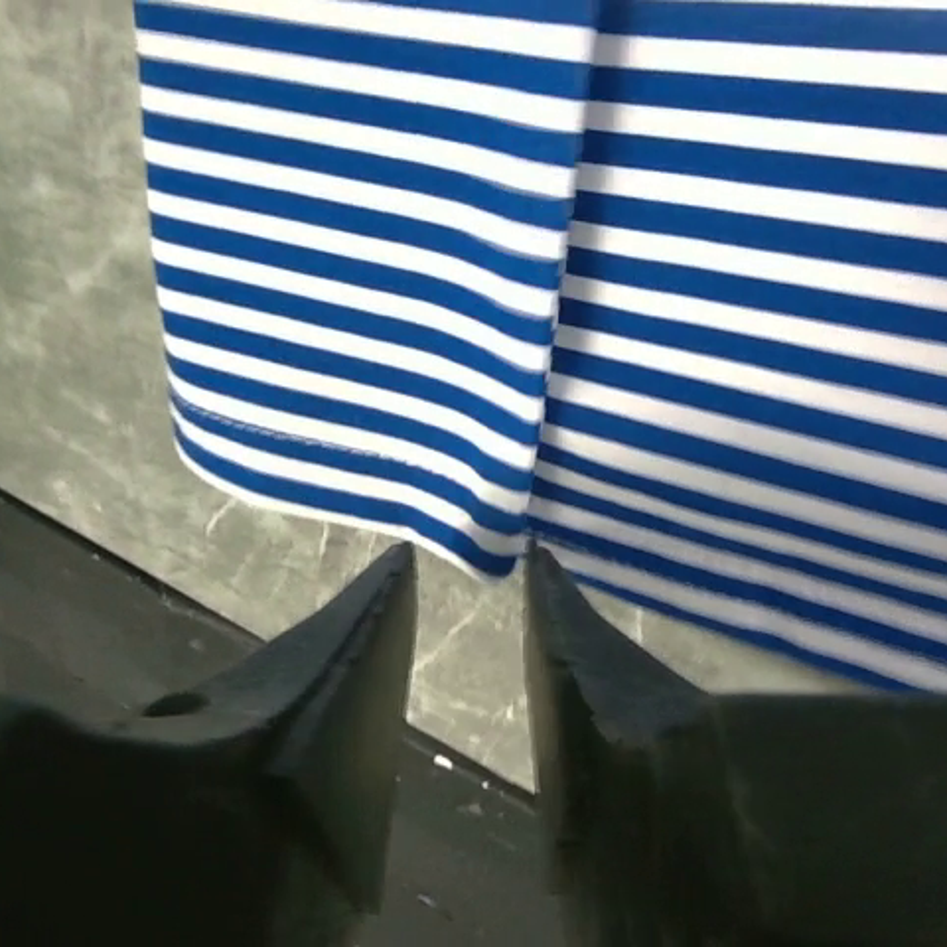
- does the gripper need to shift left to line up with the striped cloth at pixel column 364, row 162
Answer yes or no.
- Yes.
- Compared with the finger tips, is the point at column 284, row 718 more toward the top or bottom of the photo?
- The point at column 284, row 718 is closer to the bottom edge than the finger tips.
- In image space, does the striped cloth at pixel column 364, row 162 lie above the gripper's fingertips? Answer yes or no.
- Yes.
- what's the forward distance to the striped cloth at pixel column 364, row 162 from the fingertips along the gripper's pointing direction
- It's 5.4 cm.
